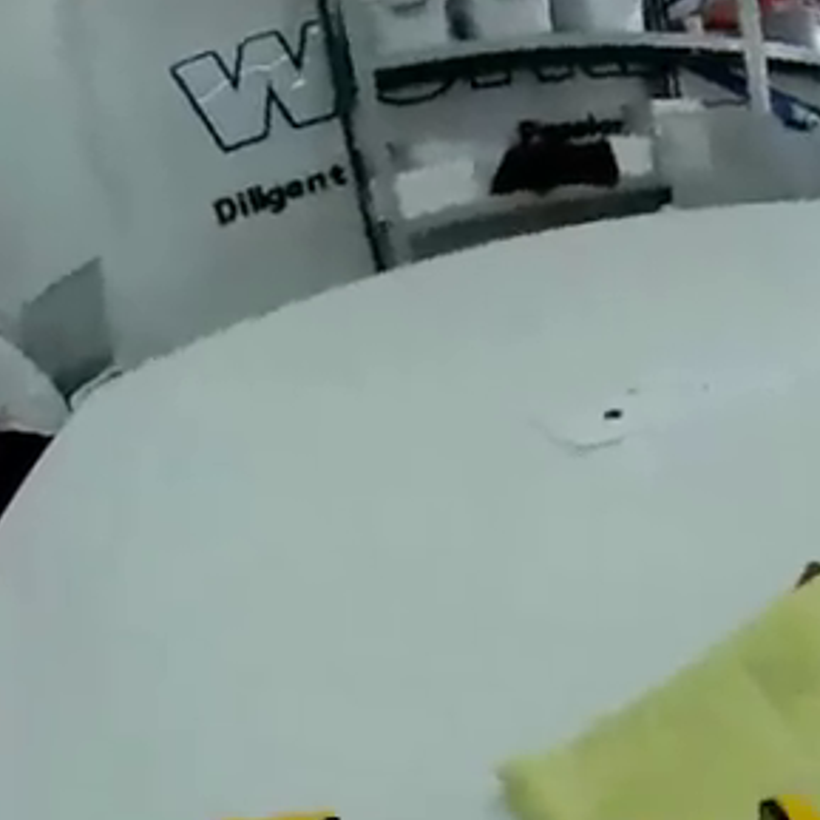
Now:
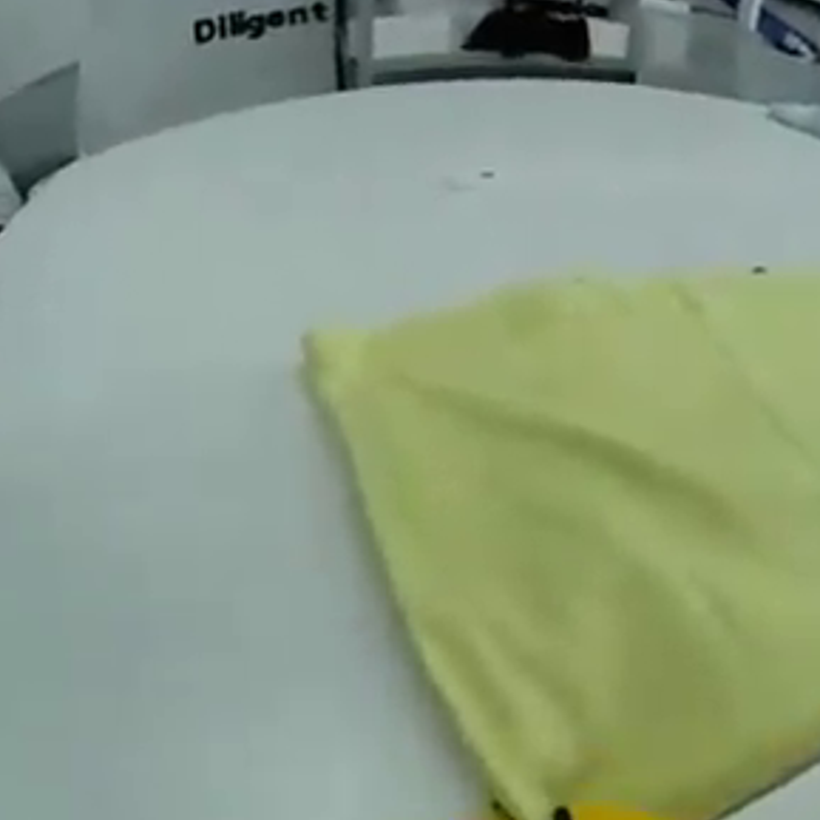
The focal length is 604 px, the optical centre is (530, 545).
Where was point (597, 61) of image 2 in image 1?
[629, 182]
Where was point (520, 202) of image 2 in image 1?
[673, 462]
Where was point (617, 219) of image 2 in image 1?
[811, 471]
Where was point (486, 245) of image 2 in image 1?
[663, 580]
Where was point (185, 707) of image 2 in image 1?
out of view
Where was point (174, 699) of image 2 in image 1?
out of view
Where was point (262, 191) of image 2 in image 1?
[305, 465]
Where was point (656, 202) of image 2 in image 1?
out of view
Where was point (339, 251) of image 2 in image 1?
[439, 616]
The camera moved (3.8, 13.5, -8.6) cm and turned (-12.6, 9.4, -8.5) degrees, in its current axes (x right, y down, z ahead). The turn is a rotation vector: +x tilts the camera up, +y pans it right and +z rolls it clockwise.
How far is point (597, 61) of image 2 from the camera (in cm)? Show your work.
In image 1: (629, 182)
Lens distortion: too large to triangulate
Depth ≈ 164.4 cm
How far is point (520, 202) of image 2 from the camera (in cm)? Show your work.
In image 1: (673, 462)
Lens distortion: too large to triangulate
Depth ≈ 35.3 cm
